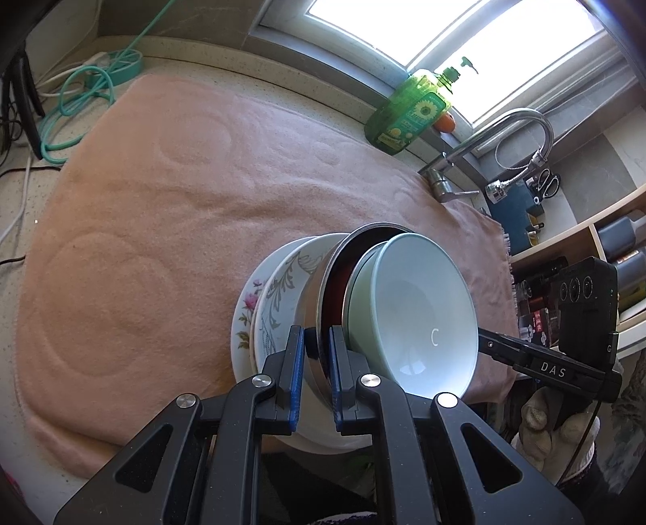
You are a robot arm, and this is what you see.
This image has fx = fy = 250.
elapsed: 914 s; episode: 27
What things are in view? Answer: Bowls, plates, a cloth, a tap, a green bottle, scissors, cables, a gloved hand and a black gripper.
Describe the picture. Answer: A black gripper reaches toward a stack of bowls and plates on a pinkish cloth, with a tap and a green bottle near a window.
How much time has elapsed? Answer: 914 s
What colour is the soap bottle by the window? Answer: Green
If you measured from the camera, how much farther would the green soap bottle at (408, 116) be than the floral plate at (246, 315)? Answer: about 8.0 inches
